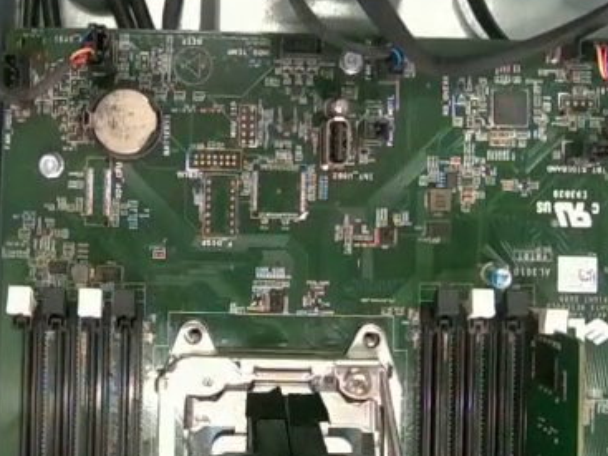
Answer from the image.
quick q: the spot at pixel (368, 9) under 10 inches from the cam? Yes
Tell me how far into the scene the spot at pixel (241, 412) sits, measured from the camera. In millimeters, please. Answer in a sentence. The z-distance from the camera to the spot at pixel (241, 412) is 204 millimeters.
